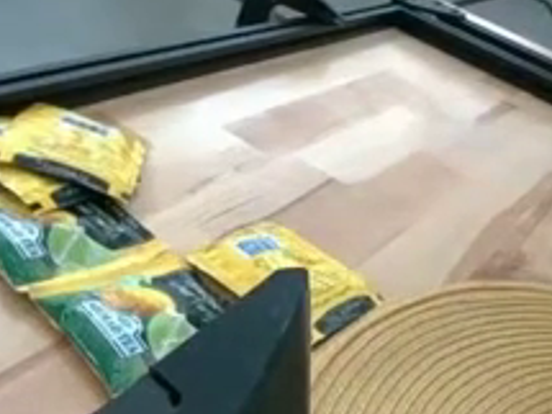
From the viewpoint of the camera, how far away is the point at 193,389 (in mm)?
75

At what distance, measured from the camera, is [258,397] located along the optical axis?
0.075 metres

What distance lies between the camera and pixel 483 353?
30.1 centimetres

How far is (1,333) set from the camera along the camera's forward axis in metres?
0.293

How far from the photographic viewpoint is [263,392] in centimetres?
7.7

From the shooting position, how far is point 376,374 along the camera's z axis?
0.932ft
